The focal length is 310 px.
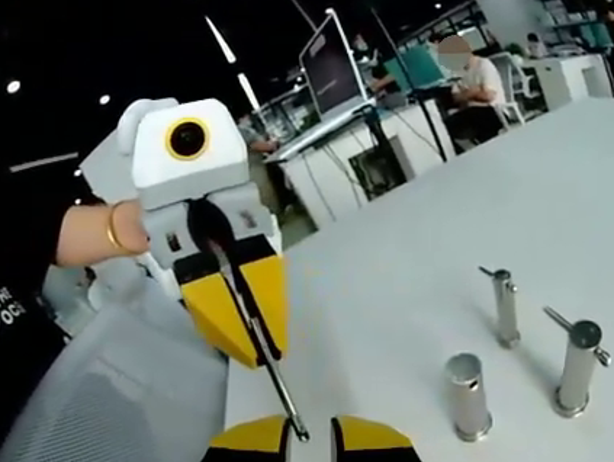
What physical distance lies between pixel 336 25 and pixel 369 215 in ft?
1.553

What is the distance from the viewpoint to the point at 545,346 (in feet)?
0.524

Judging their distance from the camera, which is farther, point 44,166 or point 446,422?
point 44,166

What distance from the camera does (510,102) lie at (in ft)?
6.293

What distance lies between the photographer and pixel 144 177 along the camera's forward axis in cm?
17.0

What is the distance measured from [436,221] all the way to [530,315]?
22.9 cm

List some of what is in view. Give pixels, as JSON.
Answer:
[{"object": "thin cotter pin", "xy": [282, 391]}]

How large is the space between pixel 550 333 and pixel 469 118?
7.815ft

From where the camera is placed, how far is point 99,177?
3538 mm

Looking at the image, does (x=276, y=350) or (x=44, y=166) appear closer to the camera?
(x=276, y=350)

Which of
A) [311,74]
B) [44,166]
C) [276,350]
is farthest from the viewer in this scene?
[44,166]

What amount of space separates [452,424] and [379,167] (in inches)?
101.57

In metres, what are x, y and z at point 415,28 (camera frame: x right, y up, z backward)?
(1.530, 2.932, -3.473)

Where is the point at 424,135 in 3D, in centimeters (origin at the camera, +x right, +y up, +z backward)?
(81.9, 69.0, -199.1)

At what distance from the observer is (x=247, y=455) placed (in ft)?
0.229

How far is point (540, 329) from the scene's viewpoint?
17.4 centimetres

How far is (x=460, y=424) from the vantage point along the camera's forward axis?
0.134 metres

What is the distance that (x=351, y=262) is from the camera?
42.0 cm
